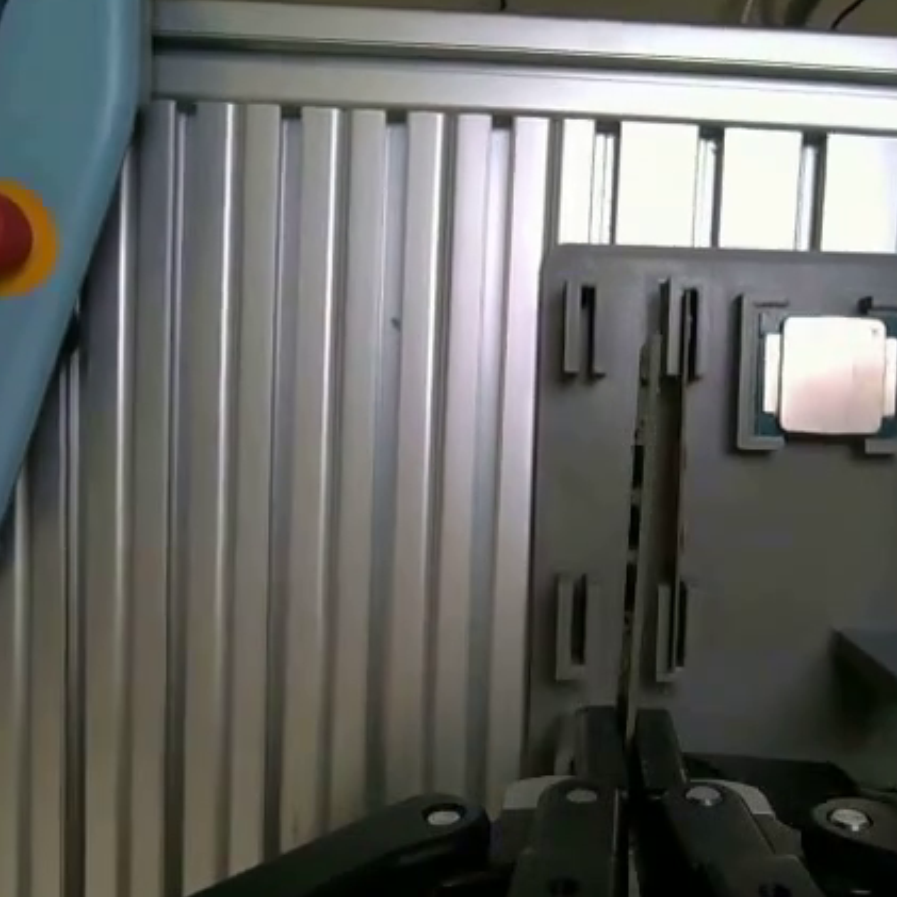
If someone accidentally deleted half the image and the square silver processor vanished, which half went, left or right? right
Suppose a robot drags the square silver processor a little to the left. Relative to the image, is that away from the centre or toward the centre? toward the centre
